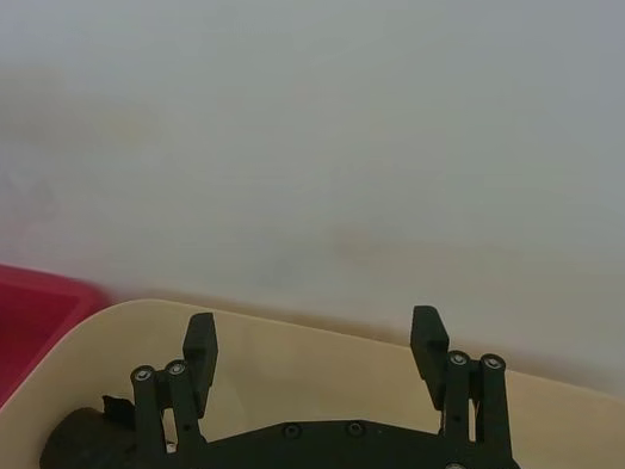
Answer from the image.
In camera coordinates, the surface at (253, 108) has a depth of 20.8 centimeters.
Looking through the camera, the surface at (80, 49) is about 21.0 centimeters away.
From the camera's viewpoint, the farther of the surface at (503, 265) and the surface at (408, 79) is the surface at (503, 265).
